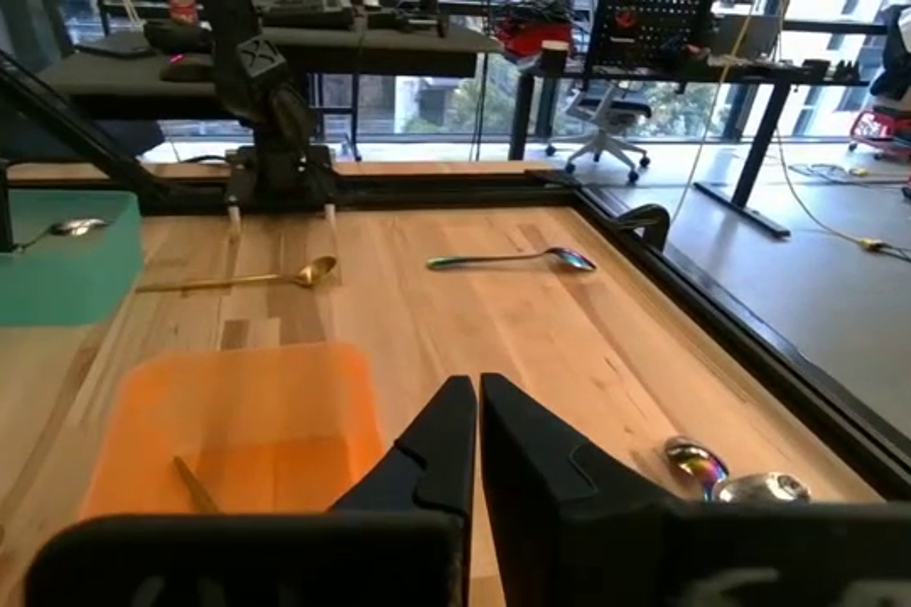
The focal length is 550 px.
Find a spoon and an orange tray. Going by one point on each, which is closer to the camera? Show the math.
Spoon: pixel (572, 258), depth ~ 56.4 cm
Orange tray: pixel (262, 413), depth ~ 32.9 cm
Comparison: 32.9 < 56.4
Closer: orange tray
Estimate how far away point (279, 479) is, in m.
0.317
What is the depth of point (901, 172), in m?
3.666
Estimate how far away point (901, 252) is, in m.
2.712
